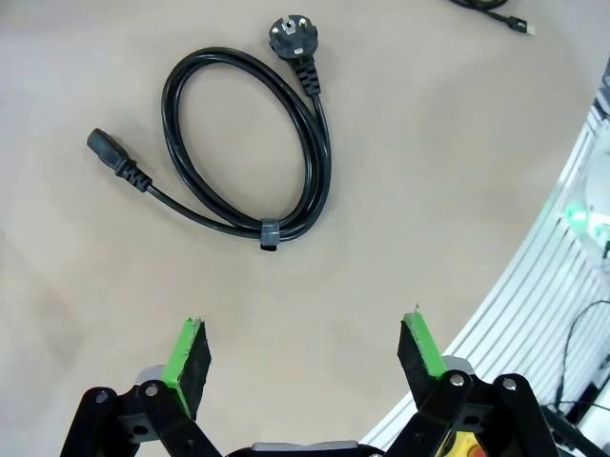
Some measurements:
Determine the distance from point [102, 95] to point [373, 314].
Options: 29cm | 14cm | 7cm
29cm
Tell me the distance from the camera to point [102, 95].
Options: 11cm | 23cm | 5cm
23cm
Find the distance between point [19, 163] and the camera.
Options: 105cm | 49cm | 23cm | 11cm
23cm
How far does the camera sit from point [373, 314]?
Options: 15cm | 28cm
28cm
Tell me: point [365, 191] or point [315, 28], which is nearer the camera?
Options: point [365, 191] | point [315, 28]
point [315, 28]
Point [328, 288] is how far from the camera?
Options: 80cm | 28cm | 137cm | 47cm
28cm
Estimate how far from the lens point [365, 242] is.
Options: 14cm | 27cm | 55cm
27cm
From point [315, 28], how far is point [365, 191]?
Options: 5cm | 13cm | 8cm
13cm
